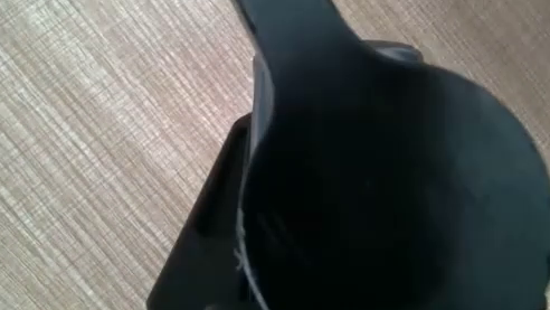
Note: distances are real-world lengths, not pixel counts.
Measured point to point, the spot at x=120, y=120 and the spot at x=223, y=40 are 61 millimeters apart.
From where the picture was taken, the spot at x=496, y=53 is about 184 millimeters away.
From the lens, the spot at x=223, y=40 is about 175 millimeters away.
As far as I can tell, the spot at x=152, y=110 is 171 millimeters from the camera.
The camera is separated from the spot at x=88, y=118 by 167 millimeters.
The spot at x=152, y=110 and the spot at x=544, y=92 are 202 millimeters apart.
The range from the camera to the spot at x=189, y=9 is 172 millimeters.
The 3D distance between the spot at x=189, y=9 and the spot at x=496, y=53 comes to 158 millimeters.
